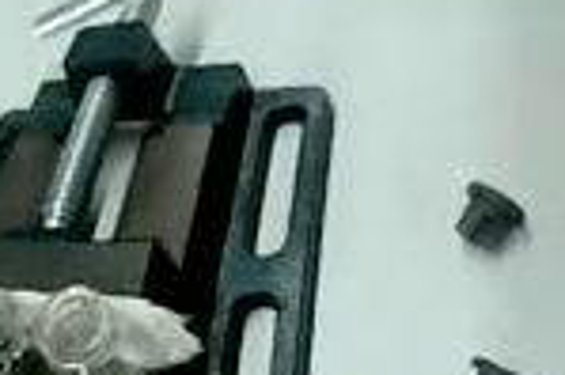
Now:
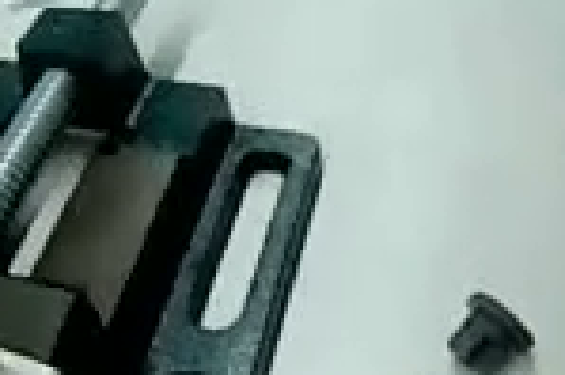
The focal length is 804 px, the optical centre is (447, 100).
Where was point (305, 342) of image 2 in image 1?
[340, 253]
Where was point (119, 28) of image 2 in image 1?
[143, 32]
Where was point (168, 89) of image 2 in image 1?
[194, 73]
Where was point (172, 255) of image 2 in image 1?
[222, 203]
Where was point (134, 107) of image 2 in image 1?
[168, 94]
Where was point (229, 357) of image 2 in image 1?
[282, 275]
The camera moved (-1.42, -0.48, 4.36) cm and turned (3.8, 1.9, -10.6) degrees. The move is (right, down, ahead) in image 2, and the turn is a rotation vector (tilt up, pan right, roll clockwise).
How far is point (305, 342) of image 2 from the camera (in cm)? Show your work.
Match in image 1: (340, 253)
Lens distortion: too large to triangulate
Estimated depth ≈ 19.0 cm
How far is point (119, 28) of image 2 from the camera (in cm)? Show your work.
Match in image 1: (143, 32)
Lens distortion: too large to triangulate
Estimated depth ≈ 21.2 cm
